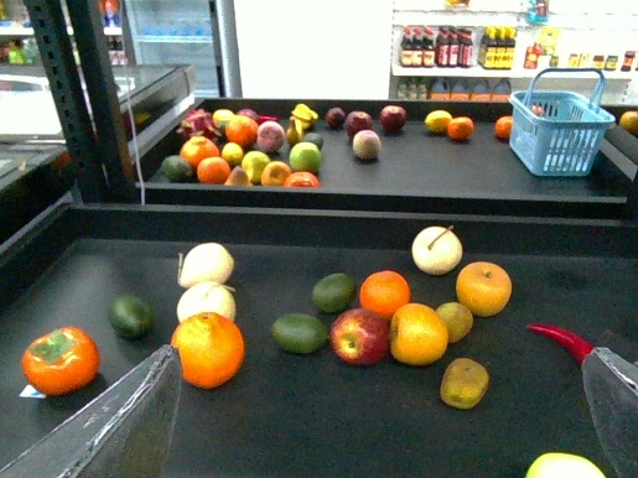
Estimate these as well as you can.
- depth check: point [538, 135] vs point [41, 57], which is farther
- Point [538, 135] is the more distant one.
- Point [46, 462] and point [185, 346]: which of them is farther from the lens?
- Probably point [185, 346].
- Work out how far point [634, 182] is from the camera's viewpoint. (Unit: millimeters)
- About 947 millimetres.
